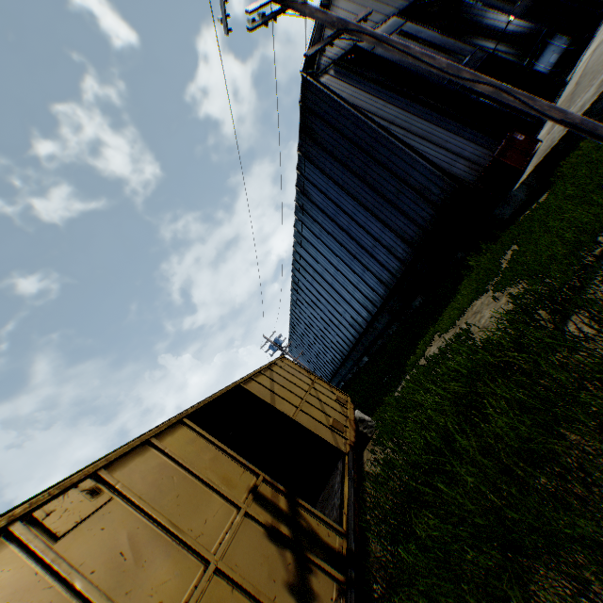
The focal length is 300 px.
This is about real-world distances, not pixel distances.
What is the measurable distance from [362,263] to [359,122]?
883 cm

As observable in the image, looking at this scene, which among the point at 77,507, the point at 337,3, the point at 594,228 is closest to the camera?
the point at 77,507

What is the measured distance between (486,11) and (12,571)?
133 ft

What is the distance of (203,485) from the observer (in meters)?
3.93

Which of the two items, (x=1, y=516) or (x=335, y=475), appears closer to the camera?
(x=1, y=516)

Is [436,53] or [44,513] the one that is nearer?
[44,513]

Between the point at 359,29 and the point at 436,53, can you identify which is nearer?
the point at 359,29

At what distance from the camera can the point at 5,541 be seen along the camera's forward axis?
237cm

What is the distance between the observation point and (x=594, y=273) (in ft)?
13.7

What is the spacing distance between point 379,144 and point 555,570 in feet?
48.8

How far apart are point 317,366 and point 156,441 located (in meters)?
44.0

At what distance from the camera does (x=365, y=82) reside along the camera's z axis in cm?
1538

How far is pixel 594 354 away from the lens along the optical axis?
3.32m

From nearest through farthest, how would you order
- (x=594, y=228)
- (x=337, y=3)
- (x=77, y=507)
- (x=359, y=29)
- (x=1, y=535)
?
(x=1, y=535)
(x=77, y=507)
(x=594, y=228)
(x=359, y=29)
(x=337, y=3)

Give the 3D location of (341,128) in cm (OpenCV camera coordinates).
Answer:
(198, -856, 1492)

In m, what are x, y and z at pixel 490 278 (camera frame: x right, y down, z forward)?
(5.30, -0.65, 8.46)

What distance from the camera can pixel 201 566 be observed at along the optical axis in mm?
2969

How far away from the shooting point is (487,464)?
310cm

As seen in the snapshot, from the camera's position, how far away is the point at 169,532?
3105 millimetres

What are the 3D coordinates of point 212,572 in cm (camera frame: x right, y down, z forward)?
(-88, 267, 297)

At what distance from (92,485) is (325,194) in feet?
61.1

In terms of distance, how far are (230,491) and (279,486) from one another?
870 mm

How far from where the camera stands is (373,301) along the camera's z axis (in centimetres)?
2233
